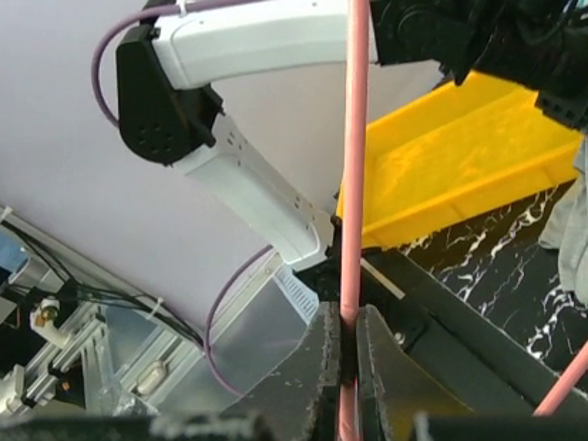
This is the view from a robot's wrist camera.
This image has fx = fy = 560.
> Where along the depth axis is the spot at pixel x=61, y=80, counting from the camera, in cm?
80.7
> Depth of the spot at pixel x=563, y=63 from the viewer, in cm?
43.3
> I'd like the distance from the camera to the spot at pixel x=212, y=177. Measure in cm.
56.2
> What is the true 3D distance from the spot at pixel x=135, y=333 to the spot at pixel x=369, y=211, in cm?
59.0
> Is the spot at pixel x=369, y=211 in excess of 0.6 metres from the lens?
yes
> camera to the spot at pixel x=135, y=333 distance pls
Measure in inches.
46.6
